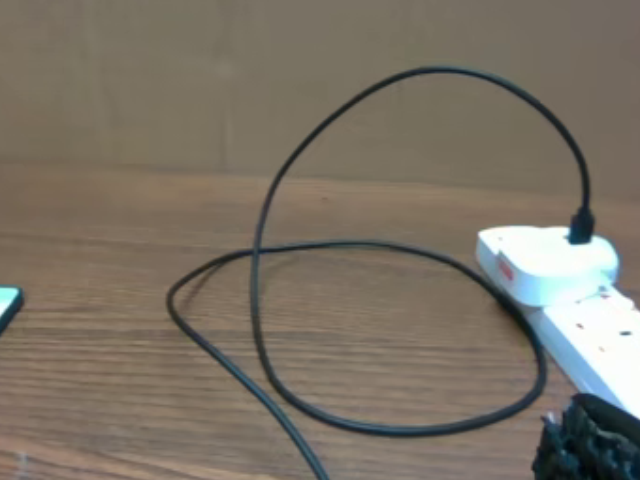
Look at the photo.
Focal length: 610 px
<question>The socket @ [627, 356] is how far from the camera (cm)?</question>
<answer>around 35.9 centimeters</answer>
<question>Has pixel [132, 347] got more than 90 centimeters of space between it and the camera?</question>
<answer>no</answer>
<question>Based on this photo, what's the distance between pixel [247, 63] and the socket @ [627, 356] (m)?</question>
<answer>around 0.412 meters</answer>
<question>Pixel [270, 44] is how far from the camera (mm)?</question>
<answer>around 581 millimeters</answer>
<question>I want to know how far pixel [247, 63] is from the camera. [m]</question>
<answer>around 0.592 meters</answer>
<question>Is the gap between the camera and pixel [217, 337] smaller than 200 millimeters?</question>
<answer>no</answer>
